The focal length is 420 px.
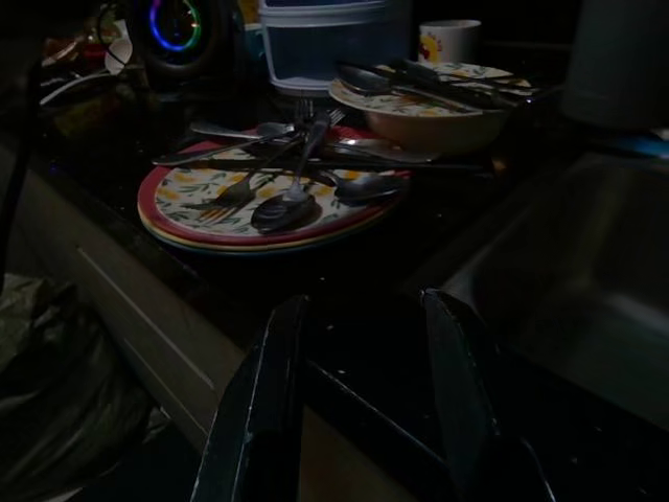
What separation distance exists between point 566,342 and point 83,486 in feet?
3.745

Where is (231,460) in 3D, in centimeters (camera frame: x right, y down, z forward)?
(-1.5, 3.2, 6.1)

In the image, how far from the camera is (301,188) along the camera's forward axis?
0.319 metres

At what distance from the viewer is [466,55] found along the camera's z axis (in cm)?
58.8

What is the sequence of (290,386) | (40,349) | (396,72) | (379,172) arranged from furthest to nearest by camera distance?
(40,349) > (396,72) > (379,172) > (290,386)

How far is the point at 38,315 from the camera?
37.74 inches

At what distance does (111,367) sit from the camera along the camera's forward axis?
1.072 meters

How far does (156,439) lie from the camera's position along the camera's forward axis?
103.0 centimetres

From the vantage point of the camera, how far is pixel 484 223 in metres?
0.331

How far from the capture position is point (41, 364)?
37.15 inches

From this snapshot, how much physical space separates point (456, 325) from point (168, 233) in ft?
0.787

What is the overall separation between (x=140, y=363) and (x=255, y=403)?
0.932 m

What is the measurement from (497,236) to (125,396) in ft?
3.538

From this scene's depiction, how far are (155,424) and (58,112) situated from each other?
0.818 meters

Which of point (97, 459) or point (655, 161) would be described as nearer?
point (655, 161)

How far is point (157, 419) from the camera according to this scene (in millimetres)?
1107

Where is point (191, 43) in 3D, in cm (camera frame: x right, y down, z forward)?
(-20.4, -28.5, 60.7)

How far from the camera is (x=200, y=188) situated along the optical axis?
347 mm

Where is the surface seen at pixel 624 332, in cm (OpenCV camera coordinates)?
(32.7, 10.3, 46.7)

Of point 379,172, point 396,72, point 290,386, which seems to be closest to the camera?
point 290,386

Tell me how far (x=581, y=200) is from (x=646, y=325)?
0.162 m

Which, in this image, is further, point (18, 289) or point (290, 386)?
point (18, 289)
